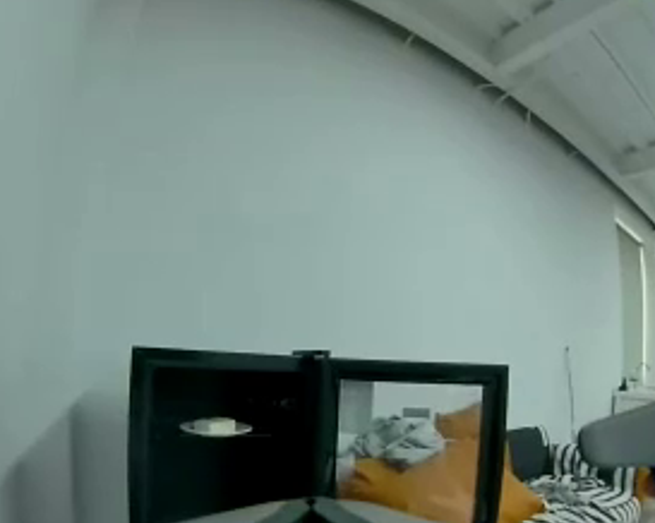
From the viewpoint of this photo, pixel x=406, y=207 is 1.667 metres away.
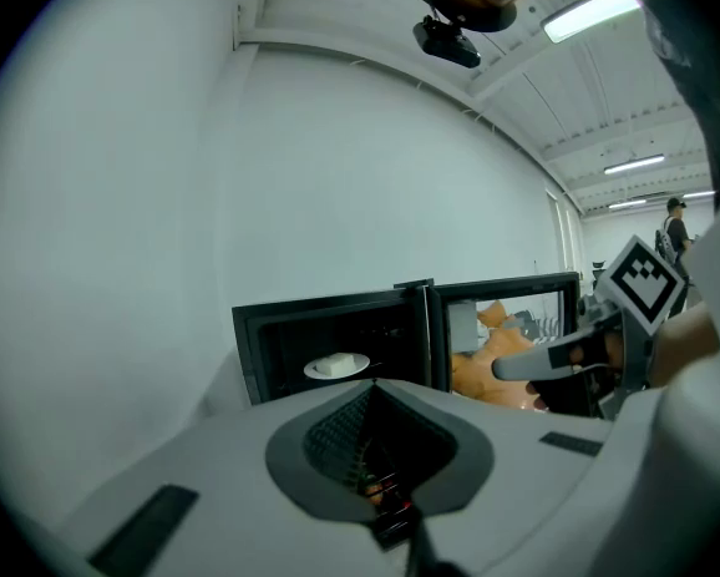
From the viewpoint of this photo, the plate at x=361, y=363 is 0.424 metres away.
